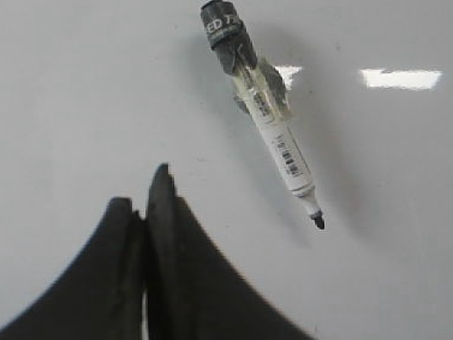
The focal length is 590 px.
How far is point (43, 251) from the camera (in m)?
0.35
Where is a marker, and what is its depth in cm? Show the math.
Pixel: (260, 88)
Endpoints: (211, 0), (314, 188)
Span in pixels = sqrt((314 - 211)^2 + (188 - 0)^2) = 214 px
True span: about 11.8 cm
Distance from the camera = focal length * true span / span in pixels = 590 * 11.8 / 214 = 32.5 cm
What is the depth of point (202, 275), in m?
0.09
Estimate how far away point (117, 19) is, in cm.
35.7
